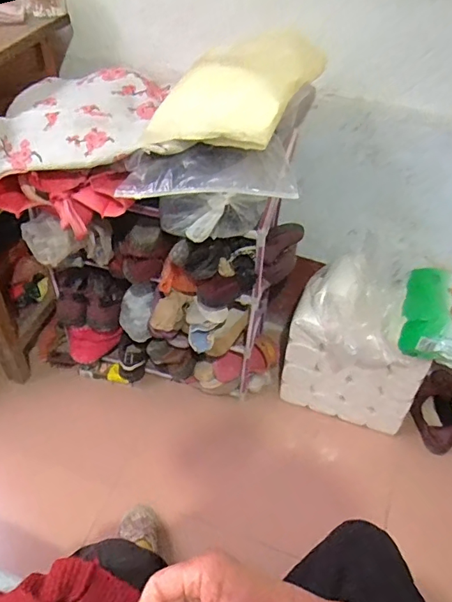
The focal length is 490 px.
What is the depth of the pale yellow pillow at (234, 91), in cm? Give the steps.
Edges: (142, 147), (324, 54)
Real span ≈ 33.7 cm
Apparent span = sqrt((324 - 142)^2 + (147 - 54)^2) = 204 px
Depth = focal length * real span / apparent span = 490 * 33.7 / 204 = 80.9 cm
